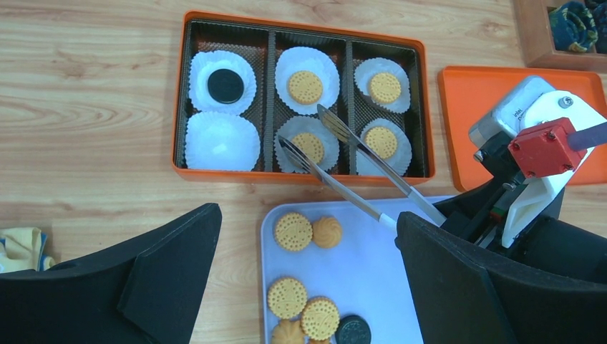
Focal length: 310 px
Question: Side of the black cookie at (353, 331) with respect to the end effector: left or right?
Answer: Right.

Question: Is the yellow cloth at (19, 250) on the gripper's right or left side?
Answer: Left.

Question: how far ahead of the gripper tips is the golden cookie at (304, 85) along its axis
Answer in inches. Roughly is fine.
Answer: 11 inches.

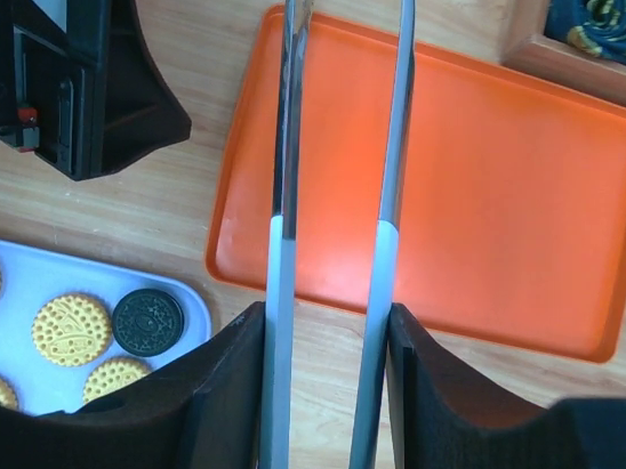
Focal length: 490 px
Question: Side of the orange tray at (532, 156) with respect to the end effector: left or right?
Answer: Right.

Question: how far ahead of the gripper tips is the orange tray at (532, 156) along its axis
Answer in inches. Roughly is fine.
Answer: 9 inches.

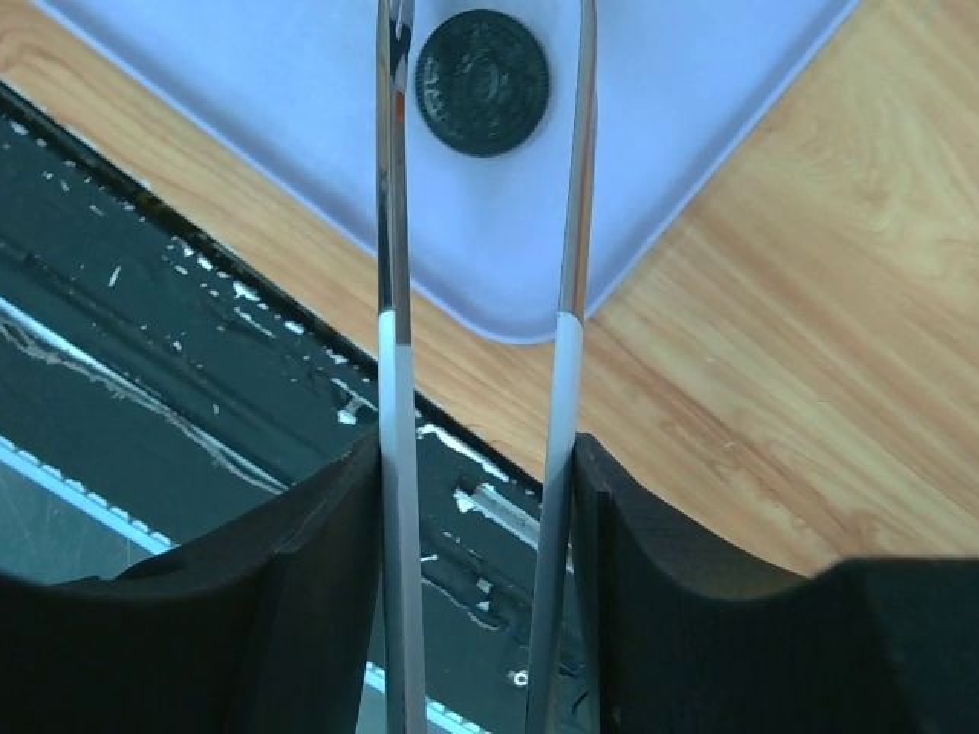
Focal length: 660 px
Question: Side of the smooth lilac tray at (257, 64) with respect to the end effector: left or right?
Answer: Left.

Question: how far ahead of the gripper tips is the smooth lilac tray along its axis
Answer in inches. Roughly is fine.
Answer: 6 inches.

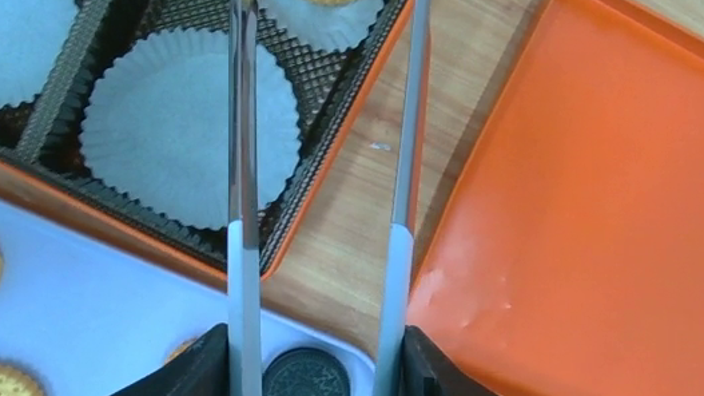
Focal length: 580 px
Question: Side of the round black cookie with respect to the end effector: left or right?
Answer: Left.

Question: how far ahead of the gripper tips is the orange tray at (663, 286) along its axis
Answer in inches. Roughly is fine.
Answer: 4 inches.

